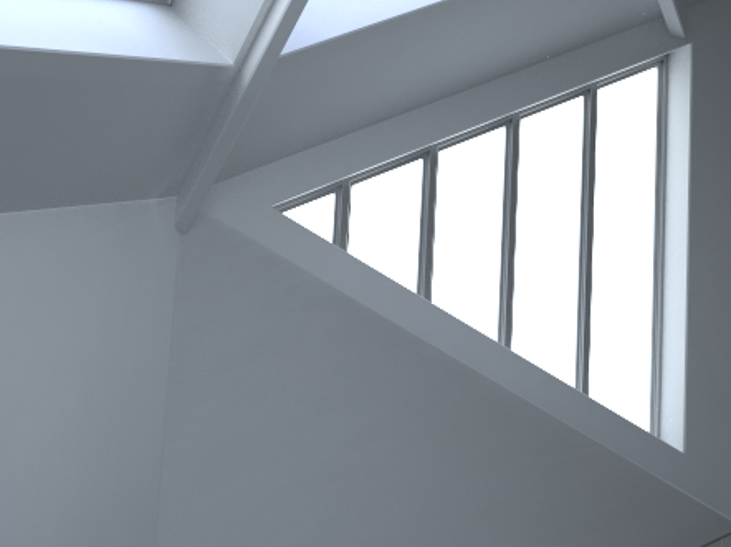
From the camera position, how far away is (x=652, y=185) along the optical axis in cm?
2179

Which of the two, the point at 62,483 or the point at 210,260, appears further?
the point at 210,260

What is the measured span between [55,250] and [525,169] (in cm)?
819

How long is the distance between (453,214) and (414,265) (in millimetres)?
981

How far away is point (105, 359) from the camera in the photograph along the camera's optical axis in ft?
51.0

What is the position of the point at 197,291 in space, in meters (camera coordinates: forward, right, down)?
(17.34, -1.99, 0.21)

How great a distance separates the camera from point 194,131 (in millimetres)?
16236

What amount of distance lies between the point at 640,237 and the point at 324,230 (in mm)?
5073

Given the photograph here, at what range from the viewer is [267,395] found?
17.6 metres

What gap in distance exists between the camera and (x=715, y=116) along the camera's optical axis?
21745 millimetres

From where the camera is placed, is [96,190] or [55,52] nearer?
[55,52]

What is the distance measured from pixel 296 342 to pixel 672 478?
5866 mm

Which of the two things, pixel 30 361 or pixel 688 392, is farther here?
pixel 688 392

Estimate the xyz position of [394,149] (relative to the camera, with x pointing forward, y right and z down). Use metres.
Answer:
(19.01, 0.35, -1.58)

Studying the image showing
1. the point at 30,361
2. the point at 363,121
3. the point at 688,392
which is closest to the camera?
the point at 30,361

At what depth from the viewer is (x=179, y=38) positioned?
1519 cm

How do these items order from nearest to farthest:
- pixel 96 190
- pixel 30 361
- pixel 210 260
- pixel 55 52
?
pixel 55 52 → pixel 30 361 → pixel 96 190 → pixel 210 260

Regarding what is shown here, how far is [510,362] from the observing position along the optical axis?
19360 mm

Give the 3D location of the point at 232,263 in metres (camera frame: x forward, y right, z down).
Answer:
(17.61, -1.60, -0.12)

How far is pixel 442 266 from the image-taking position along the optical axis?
1982 cm

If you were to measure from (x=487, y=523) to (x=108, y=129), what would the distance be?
753 centimetres

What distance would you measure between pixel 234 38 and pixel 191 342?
146 inches

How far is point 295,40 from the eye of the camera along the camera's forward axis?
54.2 ft
